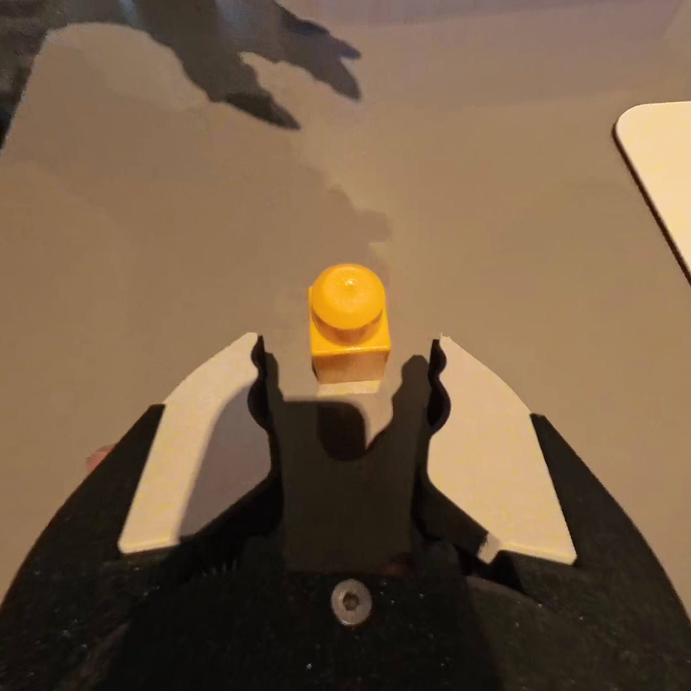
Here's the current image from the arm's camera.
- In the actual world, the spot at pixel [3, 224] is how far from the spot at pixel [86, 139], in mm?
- The distance is about 79 millimetres.
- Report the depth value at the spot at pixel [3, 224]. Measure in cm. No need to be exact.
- Somewhere near 21 centimetres.
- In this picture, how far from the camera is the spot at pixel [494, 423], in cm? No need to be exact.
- 9 centimetres or so.
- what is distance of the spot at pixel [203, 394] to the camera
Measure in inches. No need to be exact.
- About 4 inches.
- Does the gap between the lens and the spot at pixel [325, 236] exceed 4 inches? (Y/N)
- Y.
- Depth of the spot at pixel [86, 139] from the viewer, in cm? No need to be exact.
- About 24 centimetres.
